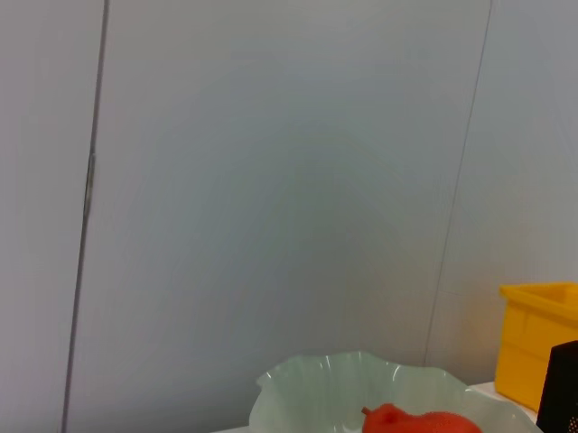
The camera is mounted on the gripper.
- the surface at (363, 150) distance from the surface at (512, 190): 23.7 cm
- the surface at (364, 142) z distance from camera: 53.4 cm
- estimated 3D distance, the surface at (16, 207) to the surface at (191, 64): 16.6 cm
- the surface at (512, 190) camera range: 66.3 cm
